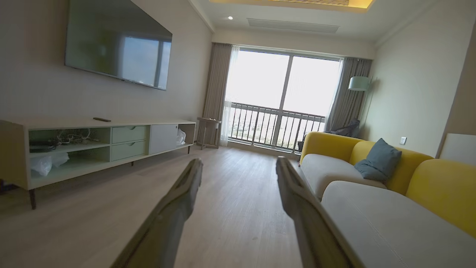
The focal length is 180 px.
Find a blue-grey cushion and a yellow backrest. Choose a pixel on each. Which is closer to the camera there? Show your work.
Blue-grey cushion: at (376, 168), depth ≈ 150.2 cm
Yellow backrest: at (441, 188), depth ≈ 102.4 cm
Compare the depths: 102.4 < 150.2
Closer: yellow backrest
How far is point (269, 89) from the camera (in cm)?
340.1
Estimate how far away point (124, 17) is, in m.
1.520
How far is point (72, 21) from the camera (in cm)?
117.1
